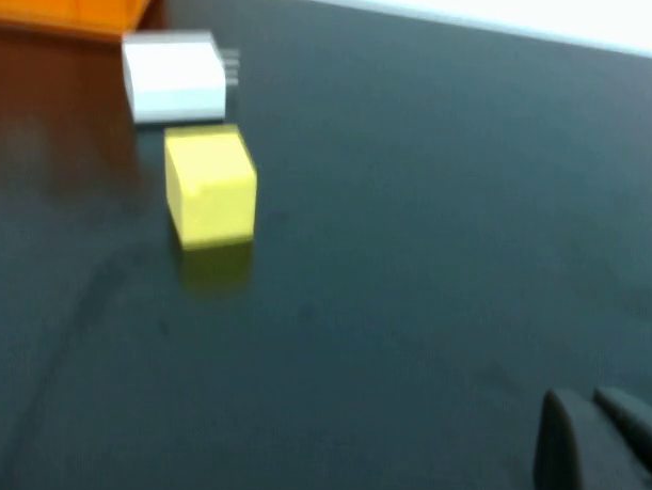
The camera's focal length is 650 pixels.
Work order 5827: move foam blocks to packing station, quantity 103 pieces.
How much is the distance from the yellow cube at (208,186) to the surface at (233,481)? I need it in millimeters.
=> 133 mm
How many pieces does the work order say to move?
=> The work order says to move 103 pieces.
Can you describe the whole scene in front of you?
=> I see a dark, slightly reflective surface with a yellow block on it and a white, box-shaped object just behind the block. Part of something orange shows in the top left corner, and there is a bright white area along the top right. Dark gripper fingertips are visible in the bottom right corner, and the image is rather blurry.
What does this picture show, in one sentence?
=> It shows a yellow block and a white boxy object on a dark, shiny surface, with dark gripper tips at the lower right edge.
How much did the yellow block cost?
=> I can't tell from a photo.
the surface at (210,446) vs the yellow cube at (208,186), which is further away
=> The yellow cube at (208,186)
